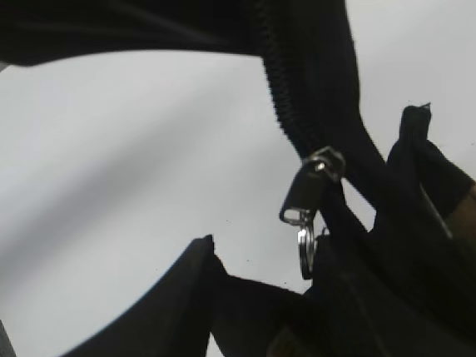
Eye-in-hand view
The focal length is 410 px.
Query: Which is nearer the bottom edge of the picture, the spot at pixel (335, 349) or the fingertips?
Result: The spot at pixel (335, 349) is nearer the bottom of the picture than the fingertips.
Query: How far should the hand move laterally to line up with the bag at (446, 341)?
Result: The lateral move that lines the hand up with the bag is 3.0 centimeters right.
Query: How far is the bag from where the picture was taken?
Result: The bag lies at roughly 6.9 centimeters from the camera.
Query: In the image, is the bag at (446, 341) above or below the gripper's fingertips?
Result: The bag at (446, 341) appears below the gripper's fingertips in the image.
